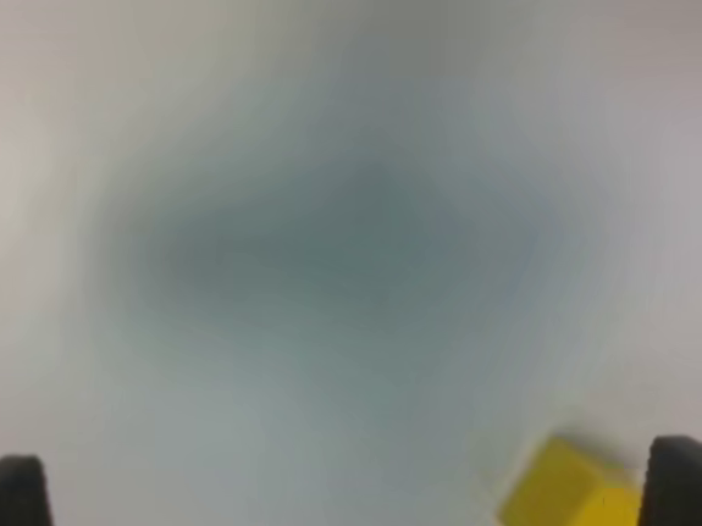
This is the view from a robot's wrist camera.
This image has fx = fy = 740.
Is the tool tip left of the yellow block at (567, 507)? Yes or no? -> yes
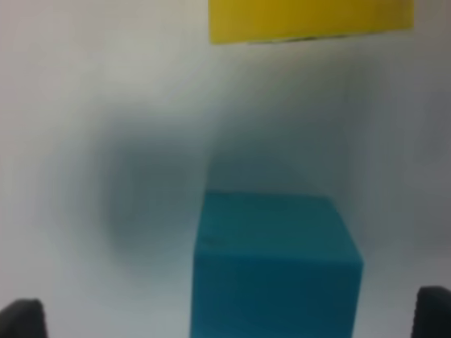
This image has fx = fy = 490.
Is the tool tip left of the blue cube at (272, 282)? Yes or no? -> yes
